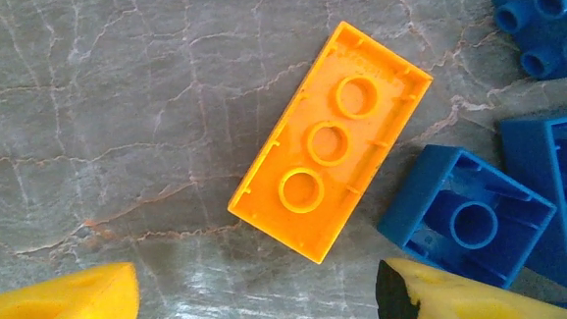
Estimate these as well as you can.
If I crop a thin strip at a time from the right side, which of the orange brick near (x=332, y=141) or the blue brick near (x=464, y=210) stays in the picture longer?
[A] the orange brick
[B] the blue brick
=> A
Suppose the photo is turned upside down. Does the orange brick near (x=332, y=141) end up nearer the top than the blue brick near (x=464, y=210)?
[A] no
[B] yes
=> A
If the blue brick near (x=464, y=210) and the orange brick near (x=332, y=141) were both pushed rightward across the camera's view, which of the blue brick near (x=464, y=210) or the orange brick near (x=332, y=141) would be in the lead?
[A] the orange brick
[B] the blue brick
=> B
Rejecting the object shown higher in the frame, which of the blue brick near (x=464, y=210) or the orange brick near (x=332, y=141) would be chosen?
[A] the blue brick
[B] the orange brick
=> A
